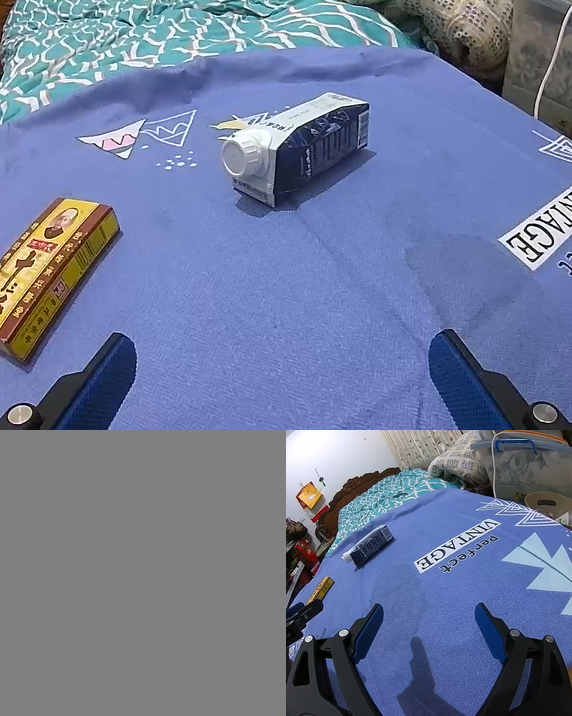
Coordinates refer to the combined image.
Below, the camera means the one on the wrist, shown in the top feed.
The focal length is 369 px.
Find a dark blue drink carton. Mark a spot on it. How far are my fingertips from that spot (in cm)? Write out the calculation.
Where the fingertips would meet: pixel (284, 333), depth ≈ 13.1 cm
Dark blue drink carton: pixel (301, 148), depth ≈ 25.2 cm
Ahead = object depth − fingertip depth = 25.2 − 13.1 = 12.1 cm
Right of the fingertips ≈ 1.2 cm
Down from the fingertips ≈ -9.6 cm
Straight-line distance = √(ahead² + right² + down²) = √(12.1² + 1.2² + (-9.6)²) = 15.5 cm
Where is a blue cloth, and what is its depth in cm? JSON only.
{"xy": [325, 290], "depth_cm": 20.9}
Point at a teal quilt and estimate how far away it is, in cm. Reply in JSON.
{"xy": [187, 1], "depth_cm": 107.6}
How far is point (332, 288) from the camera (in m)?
0.21
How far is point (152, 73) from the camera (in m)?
0.43
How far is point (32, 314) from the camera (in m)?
0.17
